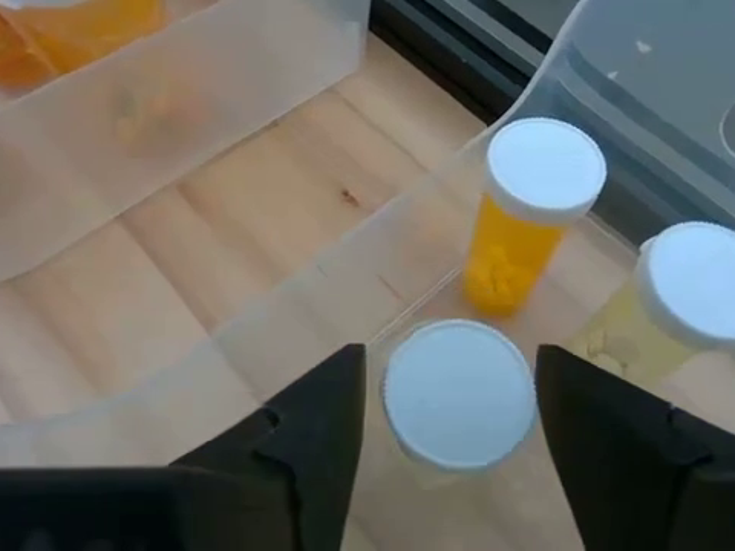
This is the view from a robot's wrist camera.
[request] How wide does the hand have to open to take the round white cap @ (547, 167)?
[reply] 2.5 cm
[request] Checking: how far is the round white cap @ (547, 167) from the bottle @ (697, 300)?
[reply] 3.9 cm
